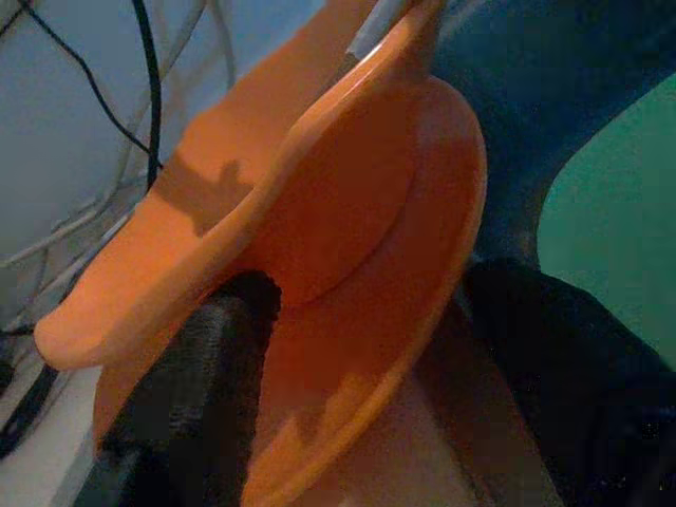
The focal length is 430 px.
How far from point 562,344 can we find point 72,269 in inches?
17.61

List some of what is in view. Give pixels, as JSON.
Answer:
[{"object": "orange plate", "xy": [424, 276]}]

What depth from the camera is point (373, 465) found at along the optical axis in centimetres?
9.2

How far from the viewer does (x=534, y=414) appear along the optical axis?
0.071m

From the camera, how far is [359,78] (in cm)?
6.5

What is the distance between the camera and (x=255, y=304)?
85mm

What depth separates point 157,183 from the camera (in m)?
0.216

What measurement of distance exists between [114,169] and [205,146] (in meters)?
0.215

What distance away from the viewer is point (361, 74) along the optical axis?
0.065m

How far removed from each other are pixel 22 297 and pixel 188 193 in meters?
0.345

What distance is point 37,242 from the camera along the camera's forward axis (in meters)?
0.418

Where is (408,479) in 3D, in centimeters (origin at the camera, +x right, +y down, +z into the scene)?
(1.4, 4.7, 8.9)

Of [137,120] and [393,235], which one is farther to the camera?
[137,120]

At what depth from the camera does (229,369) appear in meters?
0.068

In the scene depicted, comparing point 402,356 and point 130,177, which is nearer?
point 402,356

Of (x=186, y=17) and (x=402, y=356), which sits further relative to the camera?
(x=186, y=17)

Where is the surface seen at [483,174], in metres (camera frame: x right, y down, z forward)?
(0.035, -0.019, 0.104)

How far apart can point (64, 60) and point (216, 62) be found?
11.4 centimetres
